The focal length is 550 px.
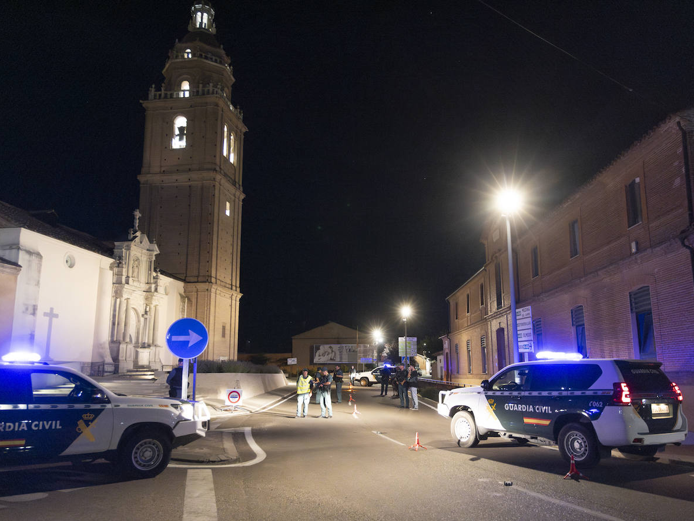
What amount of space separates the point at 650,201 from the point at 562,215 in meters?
6.78

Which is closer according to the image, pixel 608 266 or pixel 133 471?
pixel 133 471

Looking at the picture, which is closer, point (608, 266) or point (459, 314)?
point (608, 266)

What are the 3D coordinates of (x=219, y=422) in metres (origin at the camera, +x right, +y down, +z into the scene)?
(-3.90, 4.95, 16.96)

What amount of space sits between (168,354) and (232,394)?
32764mm

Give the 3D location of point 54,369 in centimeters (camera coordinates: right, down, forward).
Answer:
(-410, 153, 782)

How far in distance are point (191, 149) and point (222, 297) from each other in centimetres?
1548

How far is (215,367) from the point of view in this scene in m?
29.2

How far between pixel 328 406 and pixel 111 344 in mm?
27531

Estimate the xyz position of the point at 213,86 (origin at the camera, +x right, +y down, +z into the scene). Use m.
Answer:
(-13.89, -18.10, 57.80)

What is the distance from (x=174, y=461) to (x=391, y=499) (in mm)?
4524

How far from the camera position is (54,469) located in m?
8.81

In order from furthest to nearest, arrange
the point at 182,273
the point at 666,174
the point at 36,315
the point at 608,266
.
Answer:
1. the point at 182,273
2. the point at 36,315
3. the point at 608,266
4. the point at 666,174

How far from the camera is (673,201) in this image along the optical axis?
14.7m

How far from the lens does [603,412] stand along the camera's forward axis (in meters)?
8.75

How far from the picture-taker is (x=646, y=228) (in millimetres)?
16059

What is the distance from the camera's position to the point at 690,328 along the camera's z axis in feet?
45.6

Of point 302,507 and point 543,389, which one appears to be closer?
point 302,507

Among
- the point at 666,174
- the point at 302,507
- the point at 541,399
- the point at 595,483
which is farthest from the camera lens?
the point at 666,174

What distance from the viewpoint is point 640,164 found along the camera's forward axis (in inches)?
649

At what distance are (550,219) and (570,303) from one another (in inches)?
164

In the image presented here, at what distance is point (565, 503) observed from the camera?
261 inches

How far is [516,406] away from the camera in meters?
10.4
